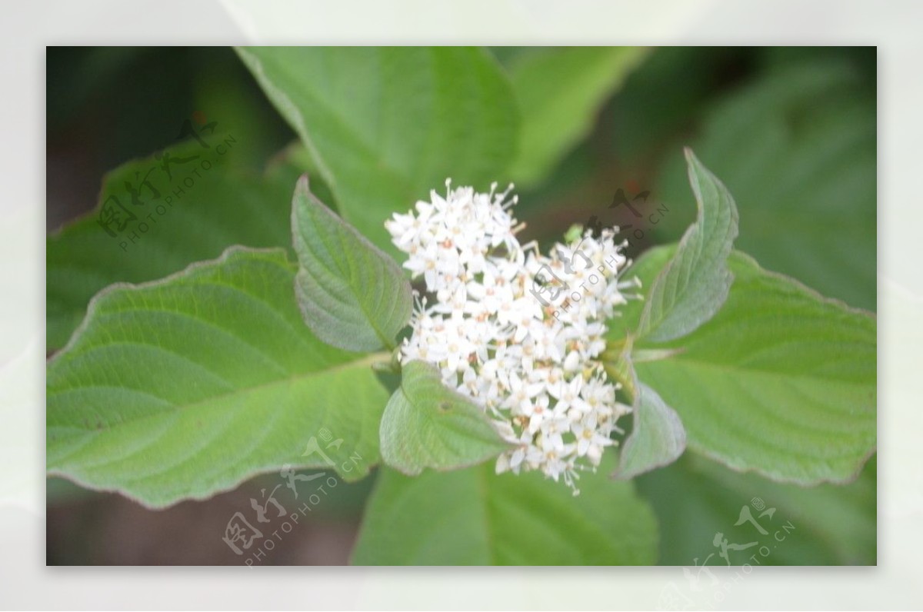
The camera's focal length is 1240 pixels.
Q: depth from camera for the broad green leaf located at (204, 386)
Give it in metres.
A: 0.271 m
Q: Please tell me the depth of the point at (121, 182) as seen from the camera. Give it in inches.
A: 11.7 in
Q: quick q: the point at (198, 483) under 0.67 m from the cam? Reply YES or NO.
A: YES
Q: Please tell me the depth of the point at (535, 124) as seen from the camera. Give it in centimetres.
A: 33.5 cm
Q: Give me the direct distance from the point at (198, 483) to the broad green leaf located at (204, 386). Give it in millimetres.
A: 21 mm
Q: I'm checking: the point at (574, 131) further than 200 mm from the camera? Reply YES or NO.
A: YES
